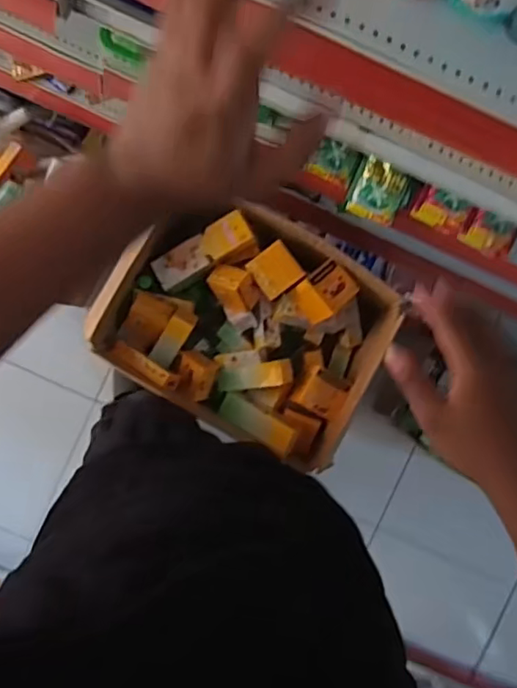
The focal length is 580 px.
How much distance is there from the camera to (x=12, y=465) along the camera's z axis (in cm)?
141.5

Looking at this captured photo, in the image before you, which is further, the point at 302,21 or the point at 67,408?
the point at 67,408

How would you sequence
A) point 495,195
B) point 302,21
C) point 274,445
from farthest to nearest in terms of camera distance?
point 274,445 > point 495,195 > point 302,21

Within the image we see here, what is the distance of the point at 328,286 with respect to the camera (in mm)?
926

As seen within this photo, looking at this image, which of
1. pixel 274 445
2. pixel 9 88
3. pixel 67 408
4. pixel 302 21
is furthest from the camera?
pixel 67 408

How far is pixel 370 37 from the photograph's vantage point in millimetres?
479

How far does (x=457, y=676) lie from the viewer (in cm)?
143.7

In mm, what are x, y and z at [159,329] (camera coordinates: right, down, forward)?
(-165, -24, 974)

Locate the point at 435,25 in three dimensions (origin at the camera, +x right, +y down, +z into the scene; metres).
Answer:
(0.143, -0.257, 0.474)

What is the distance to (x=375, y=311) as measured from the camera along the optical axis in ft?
3.343

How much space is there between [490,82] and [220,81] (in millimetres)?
298

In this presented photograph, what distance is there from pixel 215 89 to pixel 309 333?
2.480 feet

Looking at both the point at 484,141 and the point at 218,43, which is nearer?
the point at 218,43

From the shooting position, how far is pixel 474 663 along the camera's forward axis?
5.036ft

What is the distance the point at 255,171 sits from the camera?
1.110ft

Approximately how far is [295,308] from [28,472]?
864mm

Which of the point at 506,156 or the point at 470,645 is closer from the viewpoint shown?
the point at 506,156

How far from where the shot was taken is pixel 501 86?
48.0 cm

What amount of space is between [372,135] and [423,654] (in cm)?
134.0

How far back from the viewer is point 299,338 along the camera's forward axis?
105.1 cm

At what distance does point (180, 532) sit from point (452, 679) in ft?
4.187

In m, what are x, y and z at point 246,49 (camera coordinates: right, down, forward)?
(-0.006, -0.139, 0.276)

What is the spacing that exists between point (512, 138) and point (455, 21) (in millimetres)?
107
